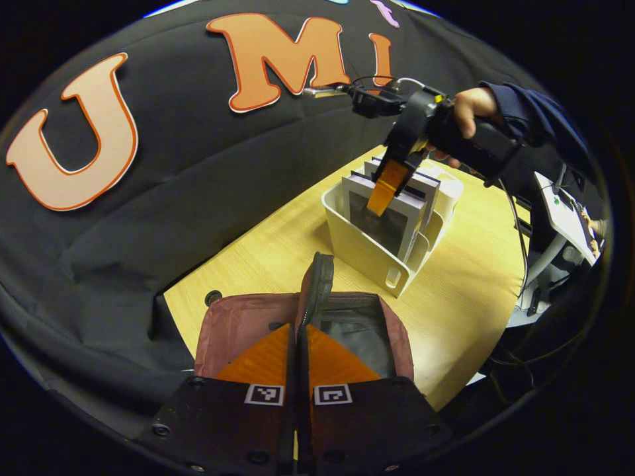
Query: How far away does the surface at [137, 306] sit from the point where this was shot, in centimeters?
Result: Roughly 39.7 centimeters.
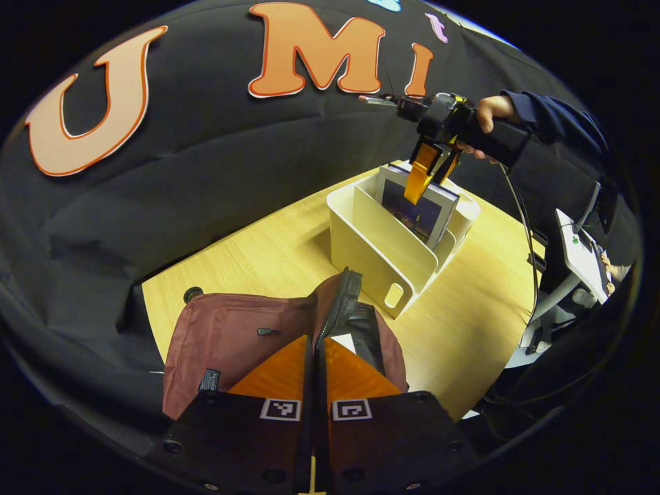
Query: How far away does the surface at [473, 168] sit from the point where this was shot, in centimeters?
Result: Roughly 112.2 centimeters.
